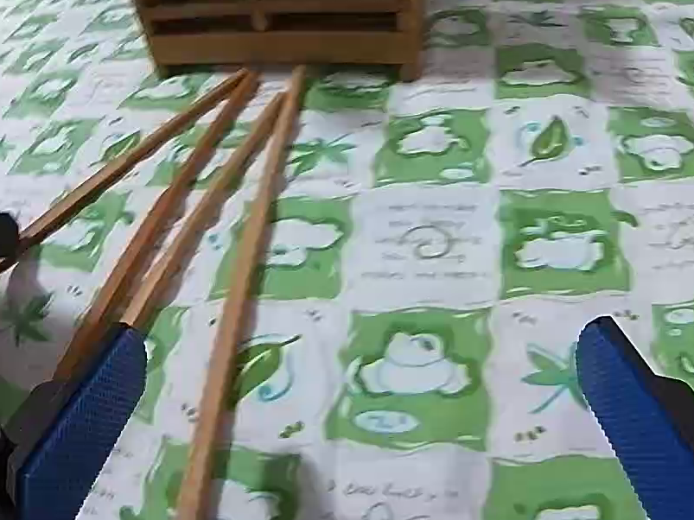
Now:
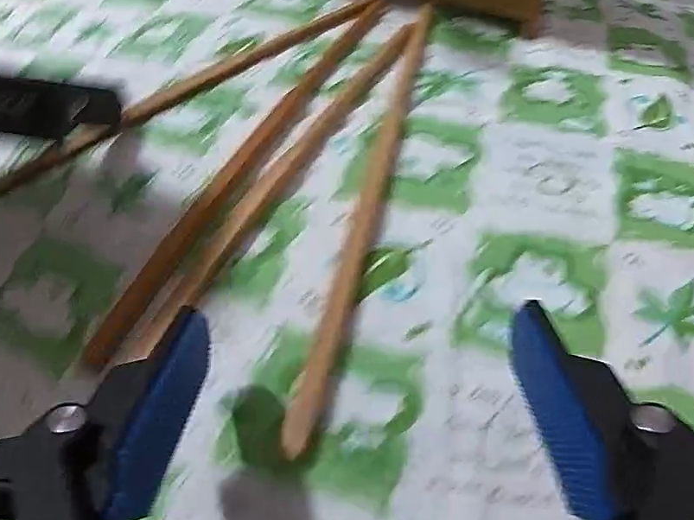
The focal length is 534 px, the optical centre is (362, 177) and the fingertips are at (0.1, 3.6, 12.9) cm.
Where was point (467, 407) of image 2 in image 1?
[344, 502]
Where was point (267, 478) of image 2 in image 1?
out of view
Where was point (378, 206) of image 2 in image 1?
[246, 303]
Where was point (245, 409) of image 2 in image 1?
out of view
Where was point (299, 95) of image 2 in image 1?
[174, 192]
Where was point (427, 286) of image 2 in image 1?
[299, 381]
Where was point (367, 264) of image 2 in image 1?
[240, 365]
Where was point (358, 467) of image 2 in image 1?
out of view
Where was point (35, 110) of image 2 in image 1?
out of view
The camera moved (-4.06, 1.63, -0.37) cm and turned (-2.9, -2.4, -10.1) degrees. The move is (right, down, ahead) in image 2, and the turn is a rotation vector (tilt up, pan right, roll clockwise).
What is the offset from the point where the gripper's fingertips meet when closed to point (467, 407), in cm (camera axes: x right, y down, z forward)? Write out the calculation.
Match in image 1: (344, 502)
Lens distortion: too large to triangulate
Depth ≈ 12.6 cm
Right of the camera ≈ 2.7 cm
Down from the camera ≈ 5.9 cm
From the fingertips = (right, down, depth) − fingertips = (2.7, 5.9, 12.6) − (0.1, 3.6, 12.9) = (2.6, 2.3, -0.3) cm
Would the fingertips close on that exact spot? no
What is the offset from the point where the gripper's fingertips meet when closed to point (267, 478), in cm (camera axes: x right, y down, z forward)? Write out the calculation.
Match in image 1: out of view, so can't triangulate
Depth ≈ 11.3 cm
Right of the camera ≈ -2.3 cm
Down from the camera ≈ 7.3 cm
From the fingertips = (right, down, depth) − fingertips = (-2.3, 7.3, 11.3) − (0.1, 3.6, 12.9) = (-2.4, 3.7, -1.6) cm
Would the fingertips close on that exact spot? no
